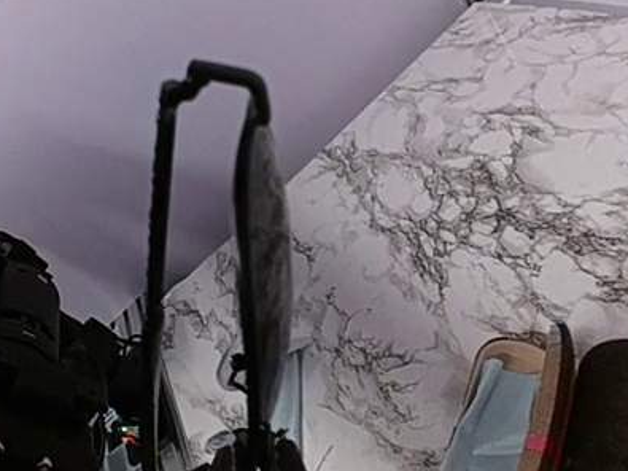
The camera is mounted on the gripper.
<question>camera to pixel (379, 228) distance pls
Measure in cm. Just the number.</question>
<answer>60.3</answer>
<question>From the open brown case at (554, 425), how far is pixel (24, 342) (cm)? Just the number.</question>
<answer>29.0</answer>
<question>Which of the open brown case at (554, 425) and pixel (390, 93) is at the greater distance from the camera?</question>
<answer>pixel (390, 93)</answer>
<question>Is the camera closer to pixel (306, 110) than to pixel (113, 8)? Yes or no?</question>
<answer>No</answer>
<question>How far away does pixel (24, 342) sit from the point where this was shot (cm)? Just the number.</question>
<answer>23.9</answer>
